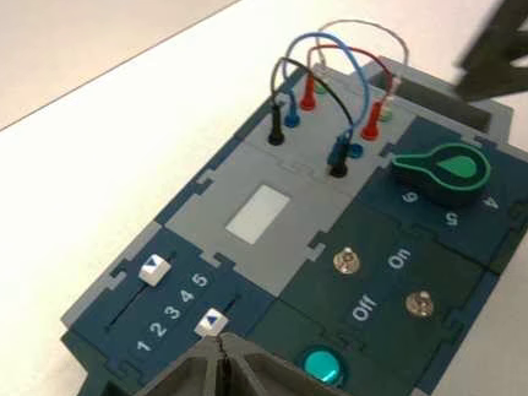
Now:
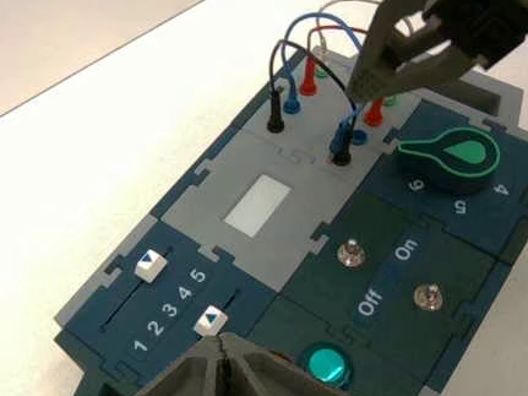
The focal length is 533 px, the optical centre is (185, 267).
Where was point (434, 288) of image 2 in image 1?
[425, 295]
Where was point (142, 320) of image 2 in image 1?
[146, 322]
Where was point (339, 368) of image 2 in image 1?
[334, 370]
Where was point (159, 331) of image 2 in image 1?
[162, 332]
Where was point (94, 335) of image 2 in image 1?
[99, 335]
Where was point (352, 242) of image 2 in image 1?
[348, 250]
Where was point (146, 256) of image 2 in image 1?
[150, 261]
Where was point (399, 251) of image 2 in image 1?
[393, 260]
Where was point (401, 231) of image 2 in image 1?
[394, 240]
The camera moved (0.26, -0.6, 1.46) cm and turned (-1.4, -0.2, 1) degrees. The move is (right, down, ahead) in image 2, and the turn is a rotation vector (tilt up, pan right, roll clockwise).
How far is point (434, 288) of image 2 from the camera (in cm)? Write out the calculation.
Match in image 1: (425, 295)
Lens distortion: small
Without the rotation = (425, 295) rotated by (1.4, 0.2, -1) degrees = (427, 278)
Disparity in y = 278 - 288 = -10 px
Pixels from centre = 278 - 267 = 11 px
Depth = (focal length * move down - pixels from centre * move ahead) / disparity = (533 * (-0.6) - 11 * 1.46) / (-10) = (-319.8 - 16.06) / (-10) = -335.86 / (-10) = 33.6 cm
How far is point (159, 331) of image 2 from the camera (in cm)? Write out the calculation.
Match in image 1: (162, 332)
Lens distortion: small
Without the rotation = (162, 332) rotated by (1.4, 0.2, -1) degrees = (165, 319)
Disparity in y = 319 - 331 = -12 px
Pixels from centre = 319 - 267 = 52 px
Depth = (focal length * move down - pixels from centre * move ahead) / disparity = (533 * (-0.6) - 52 * 1.46) / (-12) = (-319.8 - 75.92) / (-12) = -395.72 / (-12) = 33.0 cm
